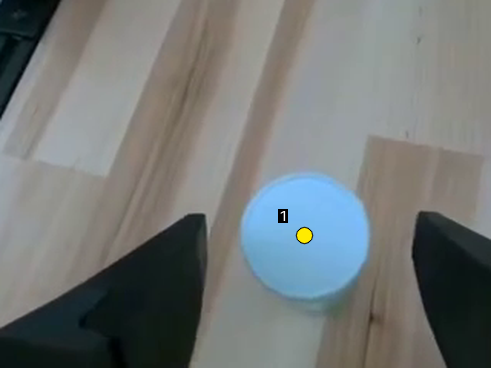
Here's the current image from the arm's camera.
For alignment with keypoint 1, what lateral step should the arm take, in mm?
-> 3 mm left
